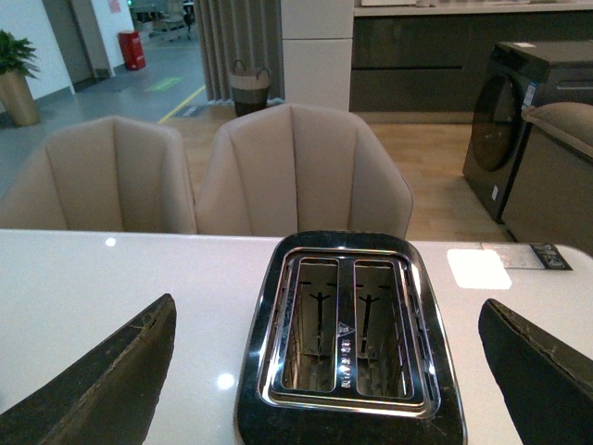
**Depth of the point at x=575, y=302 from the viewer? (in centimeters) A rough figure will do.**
58cm.

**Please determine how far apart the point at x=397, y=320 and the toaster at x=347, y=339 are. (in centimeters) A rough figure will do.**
7cm.

